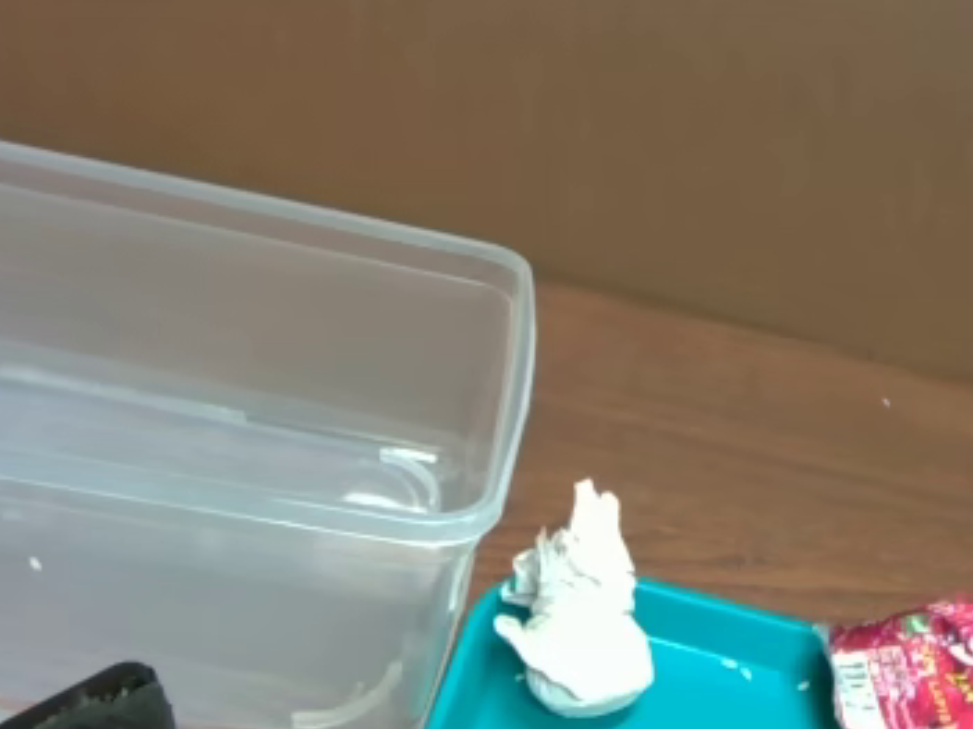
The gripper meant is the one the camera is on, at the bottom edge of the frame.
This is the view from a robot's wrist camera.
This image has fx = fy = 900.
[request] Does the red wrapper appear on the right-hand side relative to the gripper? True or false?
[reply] True.
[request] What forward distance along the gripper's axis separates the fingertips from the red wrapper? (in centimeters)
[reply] 16.2
